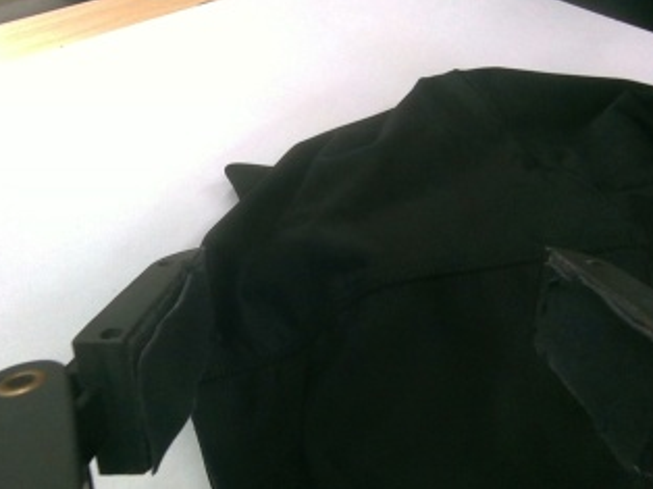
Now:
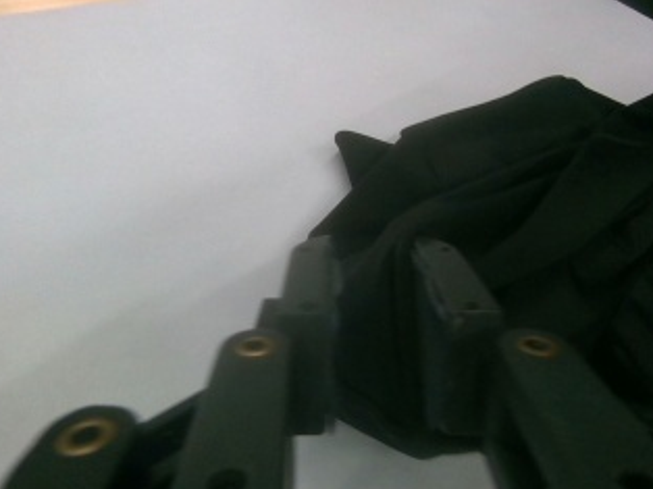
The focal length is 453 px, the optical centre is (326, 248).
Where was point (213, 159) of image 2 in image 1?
[104, 218]
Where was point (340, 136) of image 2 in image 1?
[229, 169]
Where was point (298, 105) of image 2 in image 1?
[190, 143]
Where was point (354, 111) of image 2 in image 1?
[249, 138]
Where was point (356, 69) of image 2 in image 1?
[247, 94]
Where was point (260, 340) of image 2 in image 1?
on the gripper
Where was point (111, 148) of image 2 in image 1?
out of view
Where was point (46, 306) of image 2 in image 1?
out of view
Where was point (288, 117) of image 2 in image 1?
[180, 158]
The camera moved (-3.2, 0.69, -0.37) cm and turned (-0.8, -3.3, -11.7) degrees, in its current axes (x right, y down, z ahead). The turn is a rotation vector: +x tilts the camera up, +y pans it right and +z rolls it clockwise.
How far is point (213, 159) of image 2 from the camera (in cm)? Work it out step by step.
In image 1: (104, 218)
Lens distortion: small
Corrected for the turn = (104, 218) rotated by (0.8, 3.3, 11.7) degrees = (146, 172)
Parallax in x = 146 - 213 = -67 px
Pixels from centre = 146 - 326 = -180 px
Depth = (focal length * move right - pixels from centre * move ahead) / parallax = (453 * (-3.2) - (-180) * (-0.37)) / (-67) = (-1449.6 - 66.6) / (-67) = -1516.2 / (-67) = 22.6 cm
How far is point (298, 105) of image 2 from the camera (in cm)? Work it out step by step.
In image 1: (190, 143)
Lens distortion: small
Corrected for the turn = (190, 143) rotated by (0.8, 3.3, 11.7) degrees = (242, 115)
Parallax in x = 242 - 298 = -56 px
Pixels from centre = 242 - 326 = -84 px
Depth = (focal length * move right - pixels from centre * move ahead) / parallax = (453 * (-3.2) - (-84) * (-0.37)) / (-56) = (-1449.6 - 31.08) / (-56) = -1480.68 / (-56) = 26.4 cm
